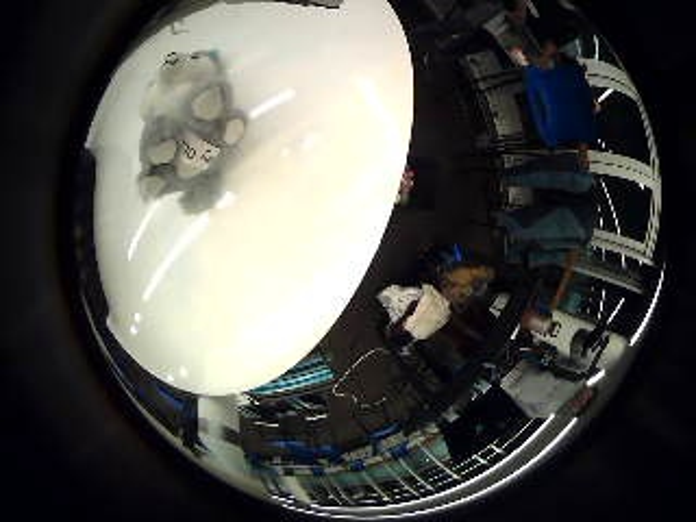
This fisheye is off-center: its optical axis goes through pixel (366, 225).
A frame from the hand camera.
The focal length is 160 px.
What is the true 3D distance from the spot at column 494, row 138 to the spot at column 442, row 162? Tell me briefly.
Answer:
It comes to 37.9 in.
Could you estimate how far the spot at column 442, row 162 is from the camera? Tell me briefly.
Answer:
46.4 in.
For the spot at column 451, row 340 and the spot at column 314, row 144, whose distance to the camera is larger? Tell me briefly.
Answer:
Looks like the spot at column 451, row 340.
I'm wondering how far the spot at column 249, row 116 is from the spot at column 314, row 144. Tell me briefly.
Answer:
It comes to 2.8 in.
